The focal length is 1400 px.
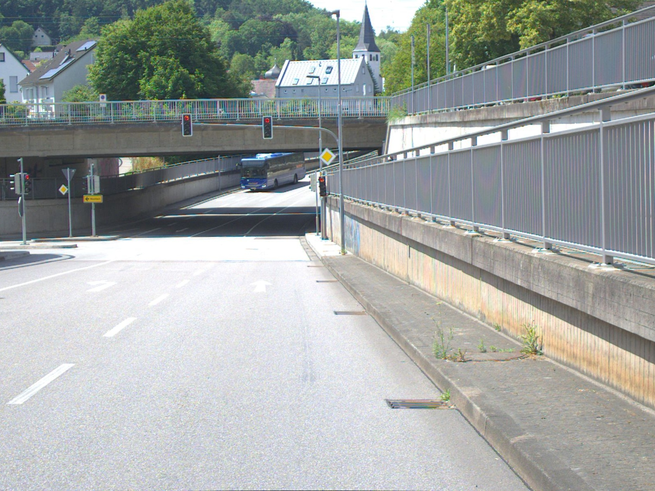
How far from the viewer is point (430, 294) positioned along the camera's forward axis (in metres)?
22.6

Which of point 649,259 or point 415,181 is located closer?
point 649,259

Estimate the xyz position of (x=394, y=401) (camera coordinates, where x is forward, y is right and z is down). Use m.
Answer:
(11.32, 0.54, 1.25)

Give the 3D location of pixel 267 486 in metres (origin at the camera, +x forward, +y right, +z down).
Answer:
(7.87, -0.33, 1.34)

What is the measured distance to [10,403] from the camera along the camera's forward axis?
11150 millimetres

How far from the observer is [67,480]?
7.97 m

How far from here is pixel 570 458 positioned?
316 inches

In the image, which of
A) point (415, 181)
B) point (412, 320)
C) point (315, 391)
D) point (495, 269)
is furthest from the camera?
point (415, 181)

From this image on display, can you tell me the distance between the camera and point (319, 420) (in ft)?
34.2

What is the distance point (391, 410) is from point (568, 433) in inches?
98.0

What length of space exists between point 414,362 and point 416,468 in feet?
19.1

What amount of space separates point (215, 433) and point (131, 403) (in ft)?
5.71

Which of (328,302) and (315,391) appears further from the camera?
(328,302)

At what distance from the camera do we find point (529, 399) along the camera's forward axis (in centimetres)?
1042

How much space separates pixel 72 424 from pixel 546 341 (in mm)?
5069

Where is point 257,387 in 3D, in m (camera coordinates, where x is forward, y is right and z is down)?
(12.26, -0.61, 1.24)

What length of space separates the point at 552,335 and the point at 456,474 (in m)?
5.21

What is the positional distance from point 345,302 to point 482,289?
211 inches

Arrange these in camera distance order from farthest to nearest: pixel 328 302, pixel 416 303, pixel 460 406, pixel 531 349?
pixel 328 302 > pixel 416 303 > pixel 531 349 > pixel 460 406

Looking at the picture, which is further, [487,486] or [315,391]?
[315,391]

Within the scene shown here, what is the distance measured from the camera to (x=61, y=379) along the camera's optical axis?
41.5ft

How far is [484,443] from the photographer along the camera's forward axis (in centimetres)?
936

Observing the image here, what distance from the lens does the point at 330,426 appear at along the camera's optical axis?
396 inches
